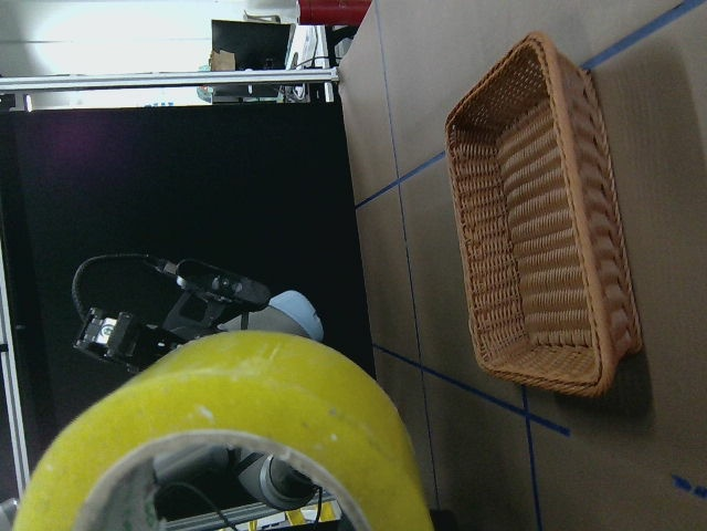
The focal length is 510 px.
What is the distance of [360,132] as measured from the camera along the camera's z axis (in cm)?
133.1

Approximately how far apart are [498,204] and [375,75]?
24.73 inches

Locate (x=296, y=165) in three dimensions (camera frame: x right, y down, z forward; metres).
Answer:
(-0.166, -0.280, 1.451)

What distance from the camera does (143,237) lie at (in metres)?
1.359

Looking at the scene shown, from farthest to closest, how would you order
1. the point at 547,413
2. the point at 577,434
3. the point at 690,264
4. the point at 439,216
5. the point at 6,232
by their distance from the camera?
the point at 6,232
the point at 439,216
the point at 547,413
the point at 577,434
the point at 690,264

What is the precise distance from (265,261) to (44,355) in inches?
23.72

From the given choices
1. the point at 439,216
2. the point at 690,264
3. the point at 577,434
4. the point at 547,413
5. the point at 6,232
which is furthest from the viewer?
the point at 6,232

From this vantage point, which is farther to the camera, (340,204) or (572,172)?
(340,204)

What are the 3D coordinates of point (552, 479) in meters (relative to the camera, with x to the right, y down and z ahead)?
(0.252, 0.274, 0.650)

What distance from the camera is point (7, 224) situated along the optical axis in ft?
4.215

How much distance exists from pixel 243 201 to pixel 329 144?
0.298 meters

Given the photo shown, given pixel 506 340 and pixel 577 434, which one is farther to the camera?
pixel 506 340

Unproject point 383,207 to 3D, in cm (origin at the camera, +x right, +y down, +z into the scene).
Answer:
(6.9, -13.4, 121.4)

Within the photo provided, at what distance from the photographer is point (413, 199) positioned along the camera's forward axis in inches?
39.89

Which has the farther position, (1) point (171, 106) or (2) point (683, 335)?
(1) point (171, 106)

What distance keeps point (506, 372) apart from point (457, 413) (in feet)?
1.168

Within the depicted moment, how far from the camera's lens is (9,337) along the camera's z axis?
1.234 meters

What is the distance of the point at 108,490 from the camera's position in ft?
0.589

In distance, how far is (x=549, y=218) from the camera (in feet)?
1.889

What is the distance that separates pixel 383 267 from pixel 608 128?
81.7 cm

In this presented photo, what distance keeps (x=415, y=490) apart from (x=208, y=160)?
1.344 metres

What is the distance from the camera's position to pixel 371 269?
1.382 m

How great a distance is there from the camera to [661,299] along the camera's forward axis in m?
0.450
